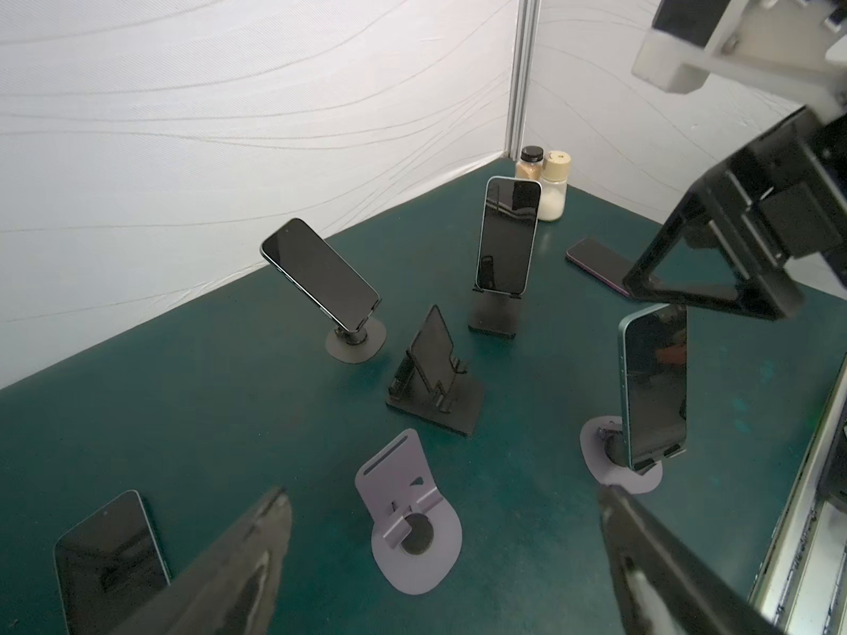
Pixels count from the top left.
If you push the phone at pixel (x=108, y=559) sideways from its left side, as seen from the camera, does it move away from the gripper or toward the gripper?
Toward the gripper.
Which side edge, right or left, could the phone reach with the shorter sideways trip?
Left.
